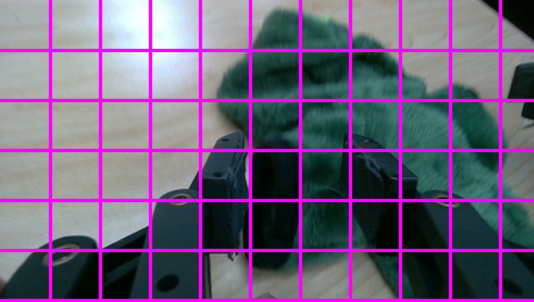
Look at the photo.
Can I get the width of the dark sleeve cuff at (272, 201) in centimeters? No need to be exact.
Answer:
2 cm
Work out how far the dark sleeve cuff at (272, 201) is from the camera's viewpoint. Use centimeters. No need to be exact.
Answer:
10 cm
